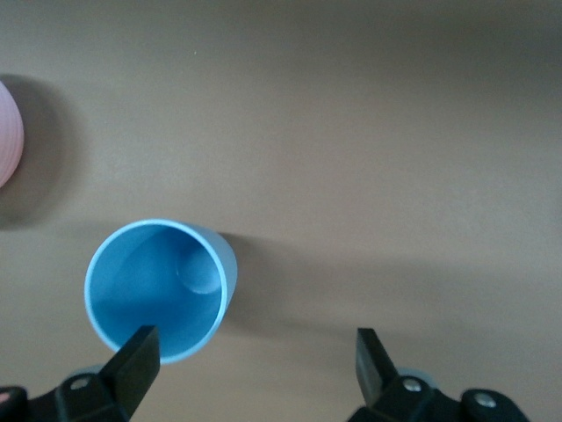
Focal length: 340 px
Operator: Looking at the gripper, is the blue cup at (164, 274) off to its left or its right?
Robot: left
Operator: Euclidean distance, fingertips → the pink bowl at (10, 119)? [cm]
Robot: 25.2
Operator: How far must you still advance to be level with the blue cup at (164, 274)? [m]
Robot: 0.110
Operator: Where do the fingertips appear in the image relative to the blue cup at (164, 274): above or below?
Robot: below
